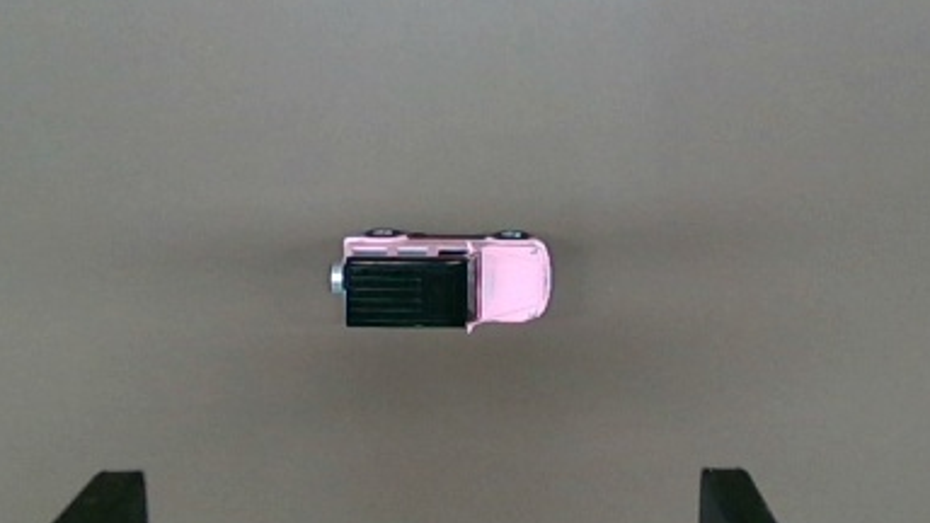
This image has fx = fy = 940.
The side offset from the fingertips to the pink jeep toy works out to 40 mm left.
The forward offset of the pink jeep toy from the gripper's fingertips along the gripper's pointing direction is 377 mm.
